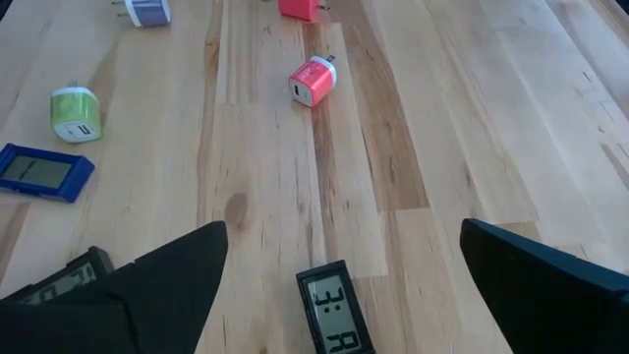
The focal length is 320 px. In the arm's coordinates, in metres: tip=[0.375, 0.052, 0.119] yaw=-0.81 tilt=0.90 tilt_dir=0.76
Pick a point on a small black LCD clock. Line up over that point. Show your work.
Small black LCD clock: pixel (331, 314)
Going straight down, the gripper lands at: (337, 296)
Offset right in the picture: about -0.004 m
Offset up in the picture: about -0.010 m
Picture right, in the arm's axes = (cos(yaw), sin(yaw)) = (cos(-0.81), sin(-0.81)) = (0.689, -0.724)
Picture up, in the arm's axes = (-sin(yaw), cos(yaw)) = (0.724, 0.689)
Move = offset right * picture right + offset up * picture up = -0.004 * (0.689, -0.724) + (-0.010) * (0.724, 0.689) = (-0.010, -0.004) m
Goal = tip + move = (0.375, 0.052) + (-0.010, -0.004) = (0.365, 0.048) m
Distance to move = sqrt((-0.010)^2 + (-0.004)^2) = 0.011 m
Lined up to begin with (within 0.02 m)? 0.011 < 0.02, so yes
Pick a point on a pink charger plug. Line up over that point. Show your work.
Pink charger plug: pixel (312, 81)
Going straight down, the gripper lands at: (337, 296)
Offset right in the picture: about -0.020 m
Offset up in the picture: about 0.175 m
Picture right, in the arm's axes = (cos(yaw), sin(yaw)) = (cos(-0.81), sin(-0.81)) = (0.689, -0.724)
Picture up, in the arm's axes = (-sin(yaw), cos(yaw)) = (0.724, 0.689)
Move = offset right * picture right + offset up * picture up = -0.020 * (0.689, -0.724) + 0.175 * (0.724, 0.689) = (0.113, 0.135) m
Goal = tip + move = (0.375, 0.052) + (0.113, 0.135) = (0.488, 0.187) m
Distance to move = sqrt(0.113^2 + 0.135^2) = 0.176 m
Lined up to begin with (within 0.02 m)? 0.176 >= 0.02, so no
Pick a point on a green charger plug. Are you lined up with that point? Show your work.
Green charger plug: pixel (77, 113)
Going straight down, the gripper lands at: (337, 296)
Offset right in the picture: about -0.204 m
Offset up in the picture: about 0.131 m
Picture right, in the arm's axes = (cos(yaw), sin(yaw)) = (cos(-0.81), sin(-0.81)) = (0.689, -0.724)
Picture up, in the arm's axes = (-sin(yaw), cos(yaw)) = (0.724, 0.689)
Move = offset right * picture right + offset up * picture up = -0.204 * (0.689, -0.724) + 0.131 * (0.724, 0.689) = (-0.046, 0.238) m
Goal = tip + move = (0.375, 0.052) + (-0.046, 0.238) = (0.329, 0.290) m
Distance to move = sqrt((-0.046)^2 + 0.238^2) = 0.242 m
Lined up (within 0.02 m)? 0.242 >= 0.02, so no
